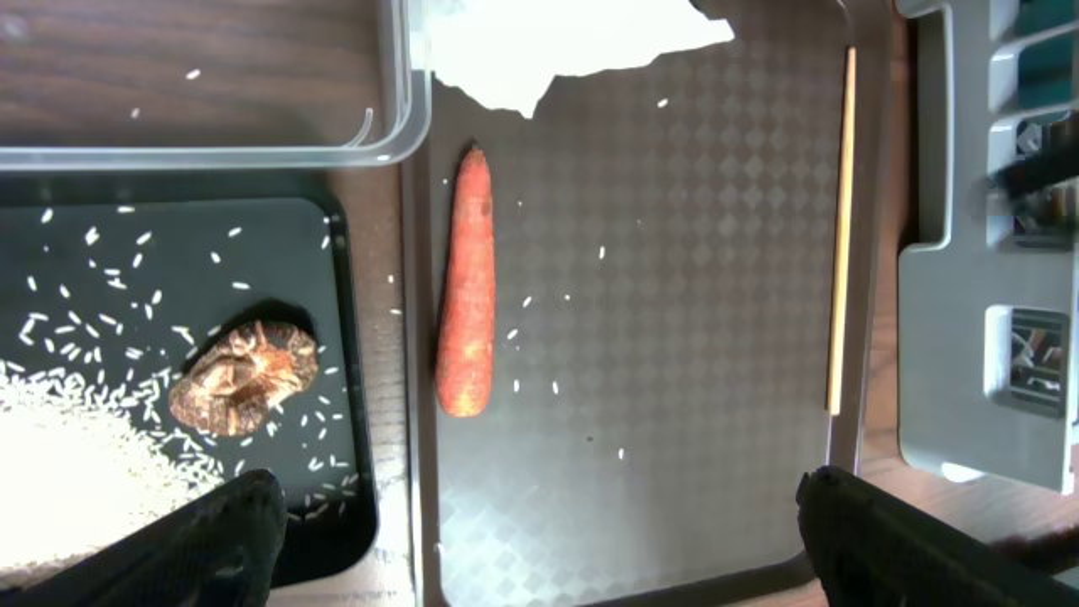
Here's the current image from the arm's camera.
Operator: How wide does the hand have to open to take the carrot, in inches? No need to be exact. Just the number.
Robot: 1
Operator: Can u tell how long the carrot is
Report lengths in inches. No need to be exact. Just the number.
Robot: 5
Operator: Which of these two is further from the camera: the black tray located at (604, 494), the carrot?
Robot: black tray
